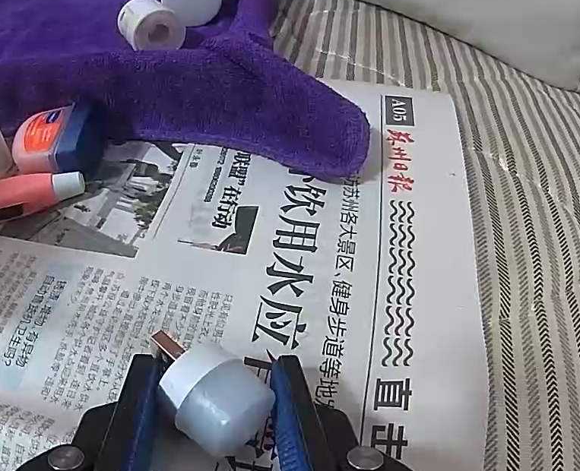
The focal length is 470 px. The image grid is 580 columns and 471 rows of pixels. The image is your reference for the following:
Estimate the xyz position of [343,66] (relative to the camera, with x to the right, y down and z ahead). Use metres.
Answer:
(0.031, -0.091, 0.242)

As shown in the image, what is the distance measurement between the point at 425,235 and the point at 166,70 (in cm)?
11.4

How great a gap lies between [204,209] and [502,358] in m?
0.12

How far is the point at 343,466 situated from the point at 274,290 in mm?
75

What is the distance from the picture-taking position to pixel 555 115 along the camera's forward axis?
0.774 feet

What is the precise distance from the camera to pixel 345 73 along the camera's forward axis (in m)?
0.24

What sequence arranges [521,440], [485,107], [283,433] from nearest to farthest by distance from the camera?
[283,433] < [521,440] < [485,107]

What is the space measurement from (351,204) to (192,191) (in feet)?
0.19

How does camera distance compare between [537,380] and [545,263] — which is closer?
[537,380]

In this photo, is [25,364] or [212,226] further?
[212,226]

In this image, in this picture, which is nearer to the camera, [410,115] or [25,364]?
[25,364]

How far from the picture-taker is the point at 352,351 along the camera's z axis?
0.13 metres

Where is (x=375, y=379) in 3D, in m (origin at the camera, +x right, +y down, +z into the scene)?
(0.025, 0.040, 0.127)

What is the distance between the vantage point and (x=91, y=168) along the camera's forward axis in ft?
0.58

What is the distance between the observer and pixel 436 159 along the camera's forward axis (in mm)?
180

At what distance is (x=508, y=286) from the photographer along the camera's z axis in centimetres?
15.3

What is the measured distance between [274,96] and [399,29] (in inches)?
6.49

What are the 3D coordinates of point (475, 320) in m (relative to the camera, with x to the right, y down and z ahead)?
(0.060, 0.026, 0.141)

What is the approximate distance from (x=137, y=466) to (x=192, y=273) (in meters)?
0.08

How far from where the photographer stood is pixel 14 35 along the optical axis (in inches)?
10.29

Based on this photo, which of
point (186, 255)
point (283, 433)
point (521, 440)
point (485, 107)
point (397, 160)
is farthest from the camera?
point (485, 107)

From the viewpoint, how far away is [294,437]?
84mm

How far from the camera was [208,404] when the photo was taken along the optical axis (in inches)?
3.85
